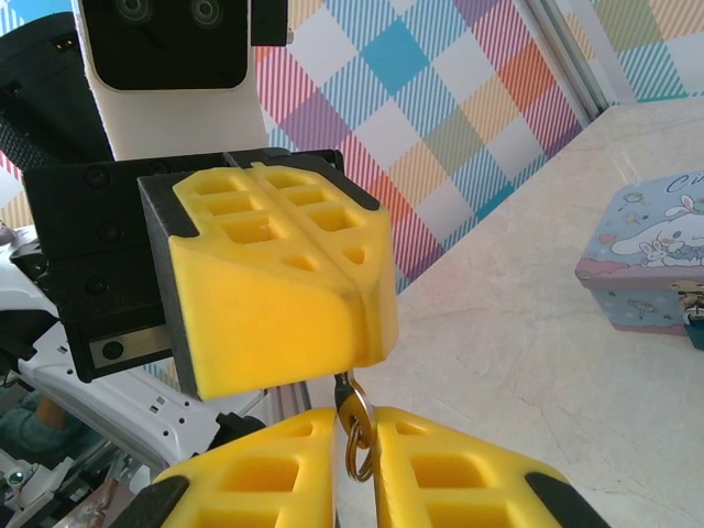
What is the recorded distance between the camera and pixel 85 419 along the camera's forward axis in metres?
0.434

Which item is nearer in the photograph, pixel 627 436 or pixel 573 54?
pixel 627 436

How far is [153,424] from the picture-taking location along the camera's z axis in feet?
1.390

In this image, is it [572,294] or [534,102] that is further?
[534,102]

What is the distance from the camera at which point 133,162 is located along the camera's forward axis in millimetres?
118

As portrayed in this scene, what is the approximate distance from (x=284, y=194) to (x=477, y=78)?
0.754 meters

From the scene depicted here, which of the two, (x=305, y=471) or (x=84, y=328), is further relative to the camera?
(x=84, y=328)

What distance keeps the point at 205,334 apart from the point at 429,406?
455 mm

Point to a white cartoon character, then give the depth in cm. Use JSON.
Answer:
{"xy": [649, 261], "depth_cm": 34.0}

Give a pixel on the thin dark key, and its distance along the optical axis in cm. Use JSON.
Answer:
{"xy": [354, 409], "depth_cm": 8.3}

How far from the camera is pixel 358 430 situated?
8.4 cm

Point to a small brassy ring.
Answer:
(359, 457)

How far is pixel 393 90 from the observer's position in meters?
0.719

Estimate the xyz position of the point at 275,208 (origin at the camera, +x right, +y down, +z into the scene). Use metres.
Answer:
(-0.016, -0.012, 0.094)

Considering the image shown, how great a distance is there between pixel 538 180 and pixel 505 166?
10.0 centimetres

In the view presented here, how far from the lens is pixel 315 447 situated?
0.072 metres

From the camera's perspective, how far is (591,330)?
1.391 feet

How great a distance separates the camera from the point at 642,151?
1.906 feet

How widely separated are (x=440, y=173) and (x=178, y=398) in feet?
1.849

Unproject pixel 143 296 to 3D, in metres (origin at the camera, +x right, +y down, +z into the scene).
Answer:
(-0.061, 0.009, 0.129)
